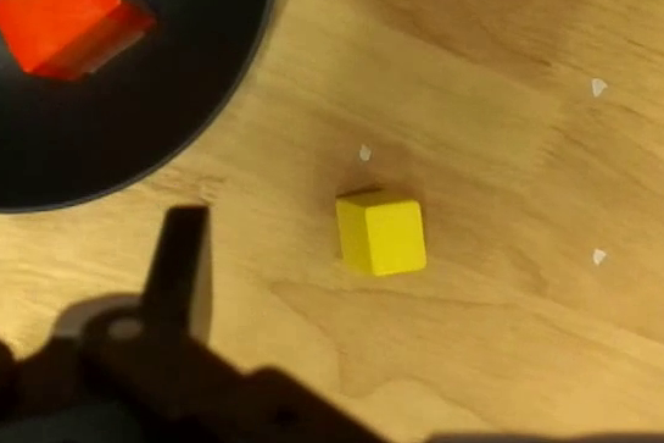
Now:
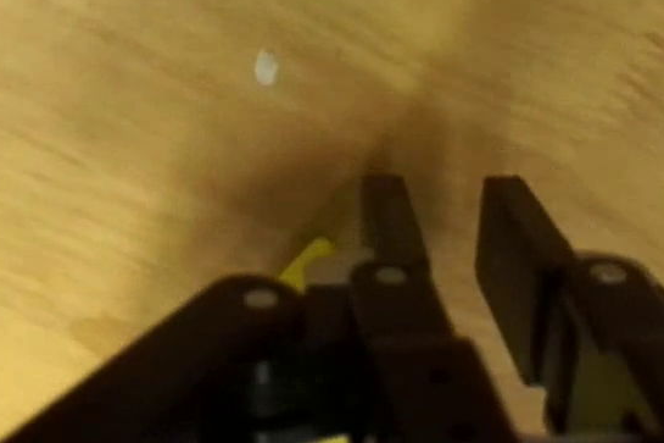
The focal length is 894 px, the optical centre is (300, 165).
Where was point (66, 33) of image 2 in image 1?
[268, 141]
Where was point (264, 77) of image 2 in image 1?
[364, 157]
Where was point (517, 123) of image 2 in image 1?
[491, 174]
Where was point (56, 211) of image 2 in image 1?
[262, 227]
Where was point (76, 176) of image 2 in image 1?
[272, 209]
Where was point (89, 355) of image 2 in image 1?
[278, 300]
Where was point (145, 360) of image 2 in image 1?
on the gripper
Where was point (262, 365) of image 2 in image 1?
on the gripper
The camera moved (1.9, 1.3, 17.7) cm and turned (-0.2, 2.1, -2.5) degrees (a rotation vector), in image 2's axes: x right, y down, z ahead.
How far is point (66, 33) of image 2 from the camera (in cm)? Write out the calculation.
In image 1: (268, 141)
Lens distortion: small
Without the rotation = (268, 141) rotated by (0.2, -2.1, 2.5) degrees = (236, 136)
Shift in x = 236 − 66 = 170 px
Pixels from centre = 236 − 300 = -64 px
Depth = (focal length × move right − pixels from centre × move ahead) ÷ shift = (894 × 1.9 − (-64) × 17.7) ÷ 170 = (1698.6 − (-1132.8)) ÷ 170 = 2831.4 ÷ 170 = 16.7 cm
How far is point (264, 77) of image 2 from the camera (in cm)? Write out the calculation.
In image 1: (364, 157)
Lens distortion: small
Without the rotation = (364, 157) rotated by (0.2, -2.1, 2.5) degrees = (332, 156)
Shift in y = 156 − 77 = 79 px
Pixels from centre = 156 − 165 = -9 px
Depth = (focal length × move down − pixels from centre × move ahead) ÷ shift = (894 × 1.3 − (-9) × 17.7) ÷ 79 = (1162.2 − (-159.3)) ÷ 79 = 1321.5 ÷ 79 = 16.7 cm
